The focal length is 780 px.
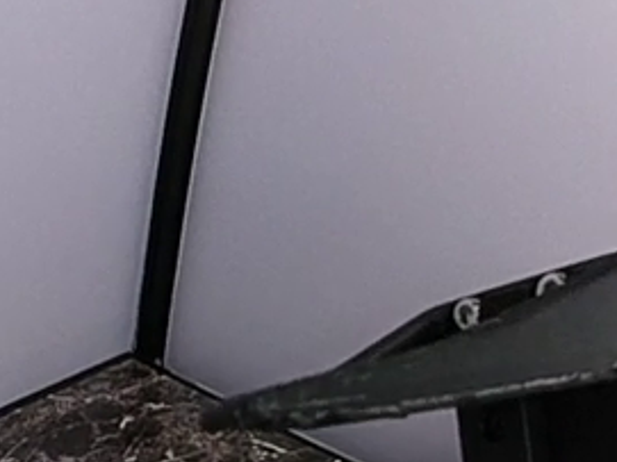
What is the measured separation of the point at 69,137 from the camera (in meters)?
0.791

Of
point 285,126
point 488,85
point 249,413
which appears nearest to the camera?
point 249,413

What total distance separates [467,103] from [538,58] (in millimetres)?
85

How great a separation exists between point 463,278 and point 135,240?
1.306 feet

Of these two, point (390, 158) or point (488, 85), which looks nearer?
point (488, 85)

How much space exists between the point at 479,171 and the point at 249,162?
0.276 meters

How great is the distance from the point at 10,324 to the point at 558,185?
57.4cm

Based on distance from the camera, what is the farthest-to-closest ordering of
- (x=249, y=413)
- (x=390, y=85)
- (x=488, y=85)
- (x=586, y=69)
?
(x=390, y=85), (x=488, y=85), (x=586, y=69), (x=249, y=413)

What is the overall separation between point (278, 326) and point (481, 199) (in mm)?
294

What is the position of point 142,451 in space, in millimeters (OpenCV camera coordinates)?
(-169, 217, 751)

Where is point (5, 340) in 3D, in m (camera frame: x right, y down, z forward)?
(-0.322, 0.107, 0.783)

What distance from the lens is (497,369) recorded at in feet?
0.345

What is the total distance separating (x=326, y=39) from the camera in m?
0.829

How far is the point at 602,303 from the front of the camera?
0.364ft

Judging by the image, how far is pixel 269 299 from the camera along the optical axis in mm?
919

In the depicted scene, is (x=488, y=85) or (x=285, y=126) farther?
(x=285, y=126)

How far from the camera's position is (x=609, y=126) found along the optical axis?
68.9 centimetres

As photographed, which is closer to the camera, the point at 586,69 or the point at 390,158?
the point at 586,69

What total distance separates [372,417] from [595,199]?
66.3cm

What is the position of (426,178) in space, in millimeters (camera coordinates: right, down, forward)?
(120, -54, 795)

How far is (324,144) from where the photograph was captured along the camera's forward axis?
33.53 inches

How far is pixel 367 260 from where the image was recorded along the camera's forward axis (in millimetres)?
843

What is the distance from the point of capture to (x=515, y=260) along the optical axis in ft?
2.485
